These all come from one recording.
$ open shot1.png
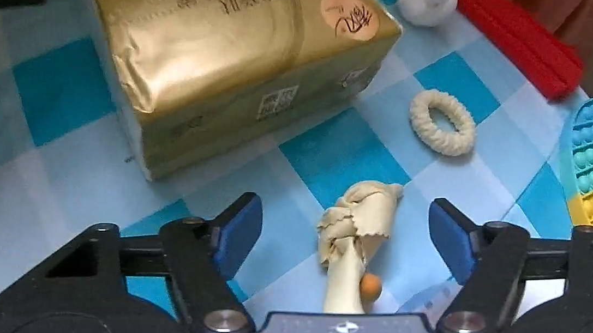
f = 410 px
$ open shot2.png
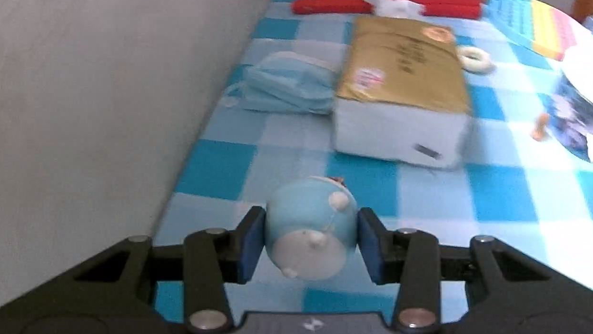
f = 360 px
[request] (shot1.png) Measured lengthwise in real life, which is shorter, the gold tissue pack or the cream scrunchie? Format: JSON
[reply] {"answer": "cream scrunchie"}
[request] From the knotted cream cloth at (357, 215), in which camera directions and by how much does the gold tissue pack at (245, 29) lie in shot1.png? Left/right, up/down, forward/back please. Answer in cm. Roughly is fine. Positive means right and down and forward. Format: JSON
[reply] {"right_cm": -5, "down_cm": -8, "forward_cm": -1}
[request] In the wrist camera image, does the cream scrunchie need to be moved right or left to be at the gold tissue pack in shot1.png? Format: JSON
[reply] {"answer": "left"}
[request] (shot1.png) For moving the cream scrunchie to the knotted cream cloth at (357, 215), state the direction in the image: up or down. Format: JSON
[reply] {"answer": "down"}
